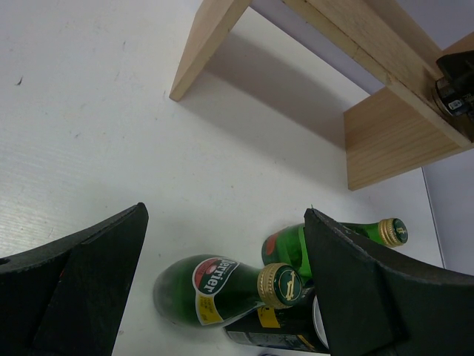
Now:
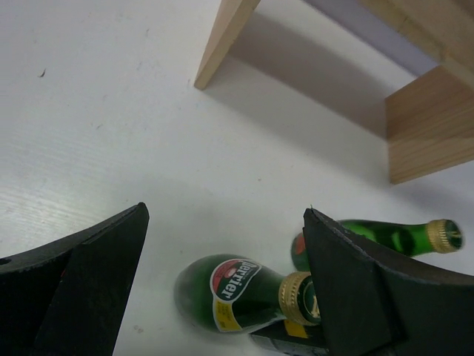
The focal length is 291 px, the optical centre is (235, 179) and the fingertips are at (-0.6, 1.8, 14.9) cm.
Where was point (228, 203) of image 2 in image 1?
[203, 209]
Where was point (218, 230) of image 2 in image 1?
[194, 234]
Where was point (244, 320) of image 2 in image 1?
[224, 313]
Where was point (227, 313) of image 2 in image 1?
[209, 306]
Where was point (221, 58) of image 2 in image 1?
[197, 73]
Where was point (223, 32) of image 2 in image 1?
[200, 48]
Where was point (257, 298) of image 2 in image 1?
[238, 289]
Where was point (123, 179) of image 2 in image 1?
[101, 186]
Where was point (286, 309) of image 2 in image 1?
[265, 295]
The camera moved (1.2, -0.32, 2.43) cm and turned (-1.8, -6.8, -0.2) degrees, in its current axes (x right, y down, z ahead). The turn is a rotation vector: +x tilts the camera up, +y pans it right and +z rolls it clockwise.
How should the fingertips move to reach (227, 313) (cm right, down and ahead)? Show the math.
Same point in image 1: (209, 306)
Lens distortion: small
With the camera's turn undone = (209, 306) rotated by (1.8, 6.8, 0.2) degrees = (243, 295)
Shift in y = 295 − 313 = -18 px
Pixels from centre = 295 − 179 = 116 px
Depth = (focal length × move down − pixels from centre × move ahead) / shift = (291 × (-0.32) − 116 × 2.43) / (-18) = (-93.12 − 281.88) / (-18) = -375 / (-18) = 20.8 cm
Right of the camera = (x − centre x) × depth / focal length = (227 − 235) × 20.8 / 291 = -0.6 cm
Down from the camera = (y − centre y) × depth / focal length = (313 − 179) × 20.8 / 291 = 9.6 cm
From the fingertips = (right, down, depth) − fingertips = (-0.6, 9.6, 20.8) − (-0.6, 1.8, 14.9) = (0.0, 7.8, 5.9) cm
If I closed now, would that point be between the fingertips? no
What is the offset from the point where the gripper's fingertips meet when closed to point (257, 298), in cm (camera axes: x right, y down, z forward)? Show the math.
Same point in image 1: (238, 289)
Lens distortion: small
With the camera's turn undone = (238, 289) rotated by (1.8, 6.8, 0.2) degrees = (272, 280)
Shift in y = 280 − 298 = -18 px
Pixels from centre = 280 − 179 = 101 px
Depth = (focal length × move down − pixels from centre × move ahead) / shift = (291 × (-0.32) − 101 × 2.43) / (-18) = (-93.12 − 245.43) / (-18) = -338.55 / (-18) = 18.8 cm
Right of the camera = (x − centre x) × depth / focal length = (257 − 235) × 18.8 / 291 = 1.4 cm
Down from the camera = (y − centre y) × depth / focal length = (298 − 179) × 18.8 / 291 = 7.7 cm
From the fingertips = (right, down, depth) − fingertips = (1.4, 7.7, 18.8) − (-0.6, 1.8, 14.9) = (2.0, 5.9, 3.9) cm
If I closed now, would that point be between the fingertips? no
